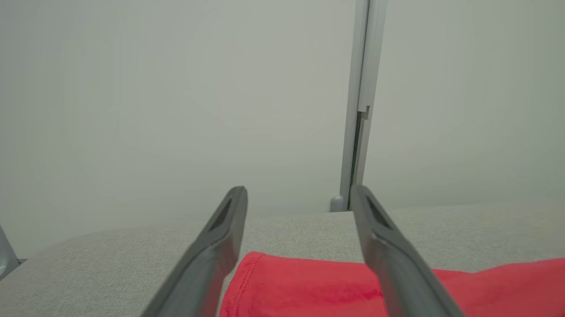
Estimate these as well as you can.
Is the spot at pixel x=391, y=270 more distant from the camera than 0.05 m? yep
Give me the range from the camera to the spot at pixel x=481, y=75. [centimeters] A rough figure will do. The spot at pixel x=481, y=75 sits about 64 cm away.
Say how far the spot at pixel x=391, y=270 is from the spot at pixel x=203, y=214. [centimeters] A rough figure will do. 75 cm or so.
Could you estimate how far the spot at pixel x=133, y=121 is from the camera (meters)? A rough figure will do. Looks like 0.67 m.
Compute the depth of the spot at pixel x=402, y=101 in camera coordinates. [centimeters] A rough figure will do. The camera is 66 cm from the spot at pixel x=402, y=101.
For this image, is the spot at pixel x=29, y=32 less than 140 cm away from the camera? yep
